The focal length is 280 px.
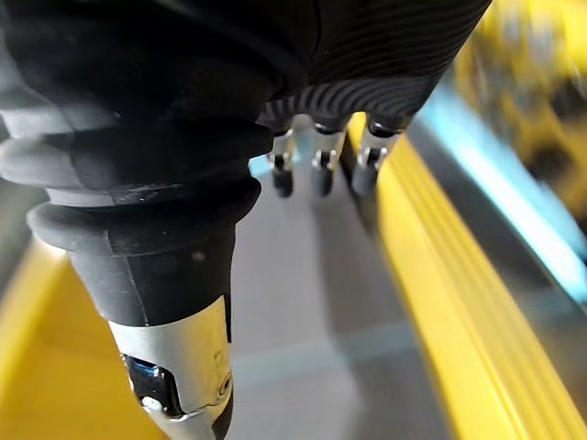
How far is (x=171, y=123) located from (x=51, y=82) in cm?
1.8

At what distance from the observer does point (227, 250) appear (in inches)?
3.24

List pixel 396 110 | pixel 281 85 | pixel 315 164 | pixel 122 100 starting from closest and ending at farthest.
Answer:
pixel 122 100
pixel 281 85
pixel 396 110
pixel 315 164

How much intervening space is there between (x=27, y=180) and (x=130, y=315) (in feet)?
0.142

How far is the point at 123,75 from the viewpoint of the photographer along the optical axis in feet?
0.146

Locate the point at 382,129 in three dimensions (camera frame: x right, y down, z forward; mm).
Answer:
(49, -53, 144)

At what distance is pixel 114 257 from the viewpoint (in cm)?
6.6

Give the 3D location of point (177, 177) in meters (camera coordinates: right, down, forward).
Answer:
(-0.022, -0.011, 0.055)

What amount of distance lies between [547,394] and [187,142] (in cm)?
23.1

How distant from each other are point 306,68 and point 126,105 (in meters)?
0.042

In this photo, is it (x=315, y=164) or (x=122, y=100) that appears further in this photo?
(x=315, y=164)

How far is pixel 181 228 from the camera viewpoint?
0.200ft

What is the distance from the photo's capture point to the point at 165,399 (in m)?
0.100

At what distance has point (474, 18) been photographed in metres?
0.072

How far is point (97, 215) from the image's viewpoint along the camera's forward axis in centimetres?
5.9

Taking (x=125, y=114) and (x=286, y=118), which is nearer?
(x=125, y=114)

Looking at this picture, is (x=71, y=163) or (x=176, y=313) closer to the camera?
(x=71, y=163)

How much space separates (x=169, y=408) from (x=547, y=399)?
0.672 ft

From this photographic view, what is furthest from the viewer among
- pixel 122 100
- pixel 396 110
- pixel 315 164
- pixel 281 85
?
pixel 315 164

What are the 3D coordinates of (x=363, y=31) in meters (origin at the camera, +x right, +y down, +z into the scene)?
(0.018, -0.048, 0.067)

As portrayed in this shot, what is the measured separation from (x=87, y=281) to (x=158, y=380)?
0.145ft

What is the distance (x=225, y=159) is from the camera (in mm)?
60

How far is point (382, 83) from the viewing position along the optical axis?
0.088 metres
